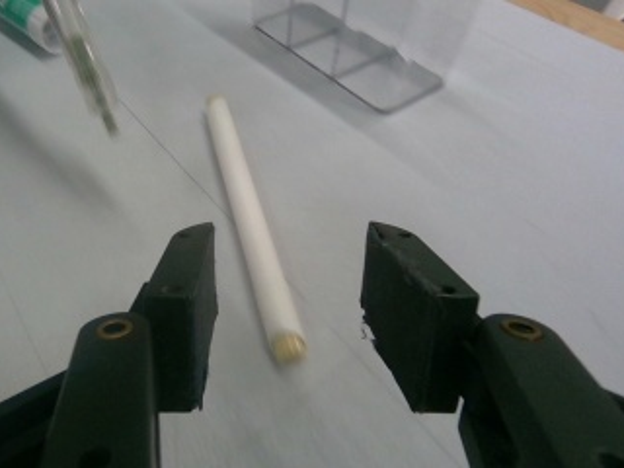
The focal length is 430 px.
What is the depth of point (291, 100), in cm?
24.5
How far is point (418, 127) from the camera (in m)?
0.233
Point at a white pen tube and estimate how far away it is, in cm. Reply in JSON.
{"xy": [248, 213], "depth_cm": 18.2}
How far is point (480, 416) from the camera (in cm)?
6.7
